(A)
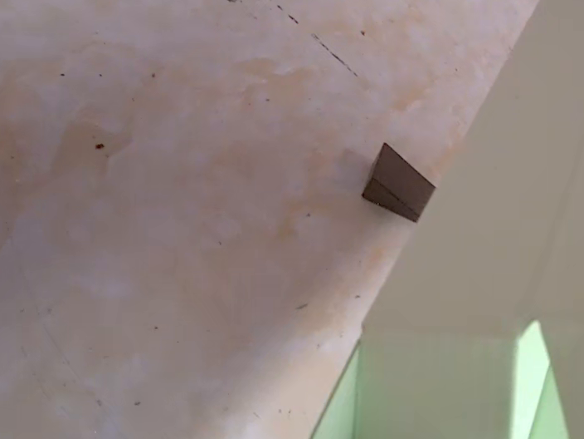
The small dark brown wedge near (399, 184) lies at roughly 38 centimeters from the camera.
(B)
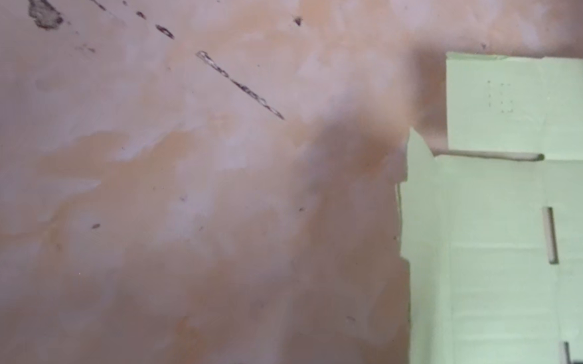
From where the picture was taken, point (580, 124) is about 16 centimeters away.
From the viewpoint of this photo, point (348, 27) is 18 centimeters away.
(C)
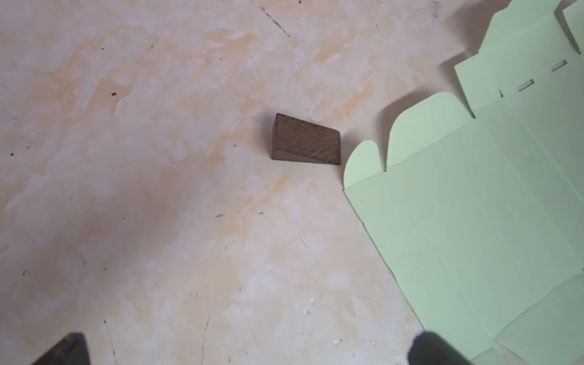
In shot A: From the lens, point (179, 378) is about 33 centimeters away.
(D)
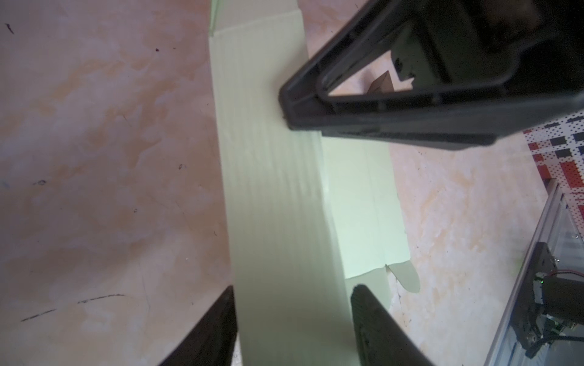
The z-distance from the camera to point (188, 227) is 16 centimeters.
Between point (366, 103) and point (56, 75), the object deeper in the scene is point (56, 75).
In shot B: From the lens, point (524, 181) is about 16 centimeters away.
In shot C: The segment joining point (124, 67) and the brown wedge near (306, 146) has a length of 18 centimeters.
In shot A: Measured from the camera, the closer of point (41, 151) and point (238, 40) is point (41, 151).
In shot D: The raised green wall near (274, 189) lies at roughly 8 centimeters from the camera.
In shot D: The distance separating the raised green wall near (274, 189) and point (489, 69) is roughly 7 centimeters.
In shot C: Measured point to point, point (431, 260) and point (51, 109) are 34 centimeters apart.
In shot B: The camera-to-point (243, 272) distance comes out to 17 centimeters.
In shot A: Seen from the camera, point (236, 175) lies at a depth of 39 centimeters.
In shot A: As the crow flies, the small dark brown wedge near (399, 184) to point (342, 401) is 28 centimeters.
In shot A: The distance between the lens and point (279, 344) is 35 centimeters.
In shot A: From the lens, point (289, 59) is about 43 centimeters away.
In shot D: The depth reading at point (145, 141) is 16 centimeters.
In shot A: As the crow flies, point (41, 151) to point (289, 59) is 16 centimeters.
